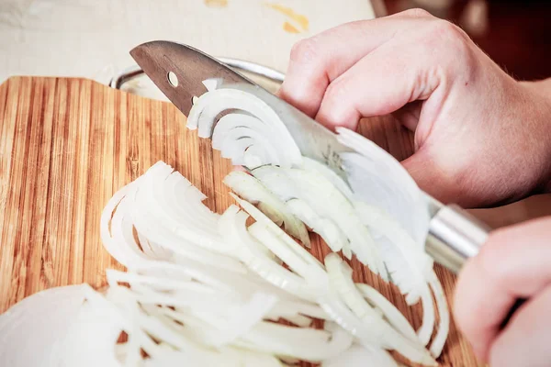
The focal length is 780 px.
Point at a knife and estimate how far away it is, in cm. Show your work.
Location: (304, 131)
Edges: (144, 43), (480, 244)
Apparent span = √((480 − 144)² + (244 − 43)²) = 392 px
Real span ≈ 20.3 cm
Depth = focal length × real span / apparent span = 780 × 20.3 / 392 = 40.4 cm
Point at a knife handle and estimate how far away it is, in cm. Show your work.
Location: (455, 237)
Edges: (442, 264), (466, 211)
Apparent span = √((466 − 442)² + (264 − 211)²) = 58 px
Real span ≈ 2.7 cm
Depth = focal length × real span / apparent span = 780 × 2.7 / 58 = 36.3 cm
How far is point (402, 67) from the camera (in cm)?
41.4
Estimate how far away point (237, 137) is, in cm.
43.8
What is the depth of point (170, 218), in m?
0.415
